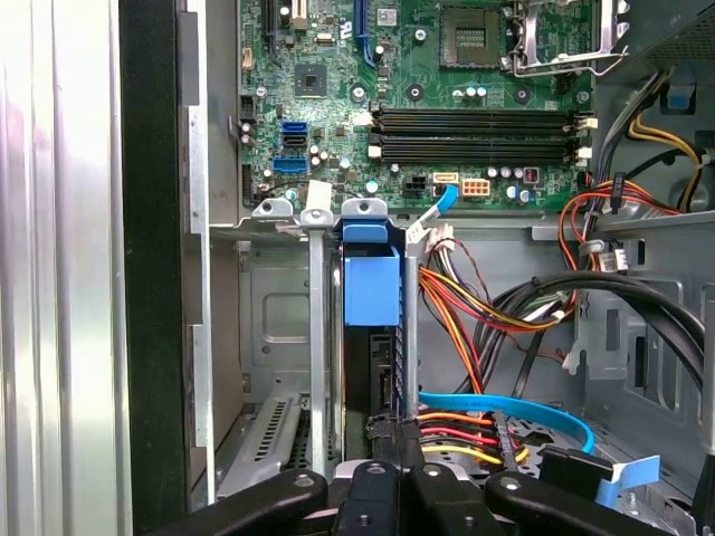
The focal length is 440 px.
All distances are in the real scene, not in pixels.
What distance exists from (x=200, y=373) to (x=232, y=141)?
0.187 meters

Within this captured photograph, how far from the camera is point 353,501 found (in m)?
0.100

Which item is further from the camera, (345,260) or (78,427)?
(78,427)

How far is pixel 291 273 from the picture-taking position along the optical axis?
12.78 inches

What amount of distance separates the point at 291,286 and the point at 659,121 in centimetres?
30.0

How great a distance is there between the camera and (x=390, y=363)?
17.7 cm

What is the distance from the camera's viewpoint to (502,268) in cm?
32.8

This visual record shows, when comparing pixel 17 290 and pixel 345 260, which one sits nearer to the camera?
pixel 345 260

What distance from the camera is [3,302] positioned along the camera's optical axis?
1.055 feet

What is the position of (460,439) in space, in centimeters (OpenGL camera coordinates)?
(4.1, -6.6, -17.4)

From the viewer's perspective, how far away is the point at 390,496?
0.340ft

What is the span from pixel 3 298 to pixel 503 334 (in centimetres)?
35.6

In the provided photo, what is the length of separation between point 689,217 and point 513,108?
14.0 cm

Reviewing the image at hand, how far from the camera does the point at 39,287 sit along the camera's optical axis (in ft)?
1.057

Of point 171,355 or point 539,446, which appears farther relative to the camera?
point 539,446

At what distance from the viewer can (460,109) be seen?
30.5cm

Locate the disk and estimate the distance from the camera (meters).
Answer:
(369, 336), 0.175 meters

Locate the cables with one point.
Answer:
(492, 314)

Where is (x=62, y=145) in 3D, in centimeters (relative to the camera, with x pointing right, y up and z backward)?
(-21.5, 9.3, -31.8)
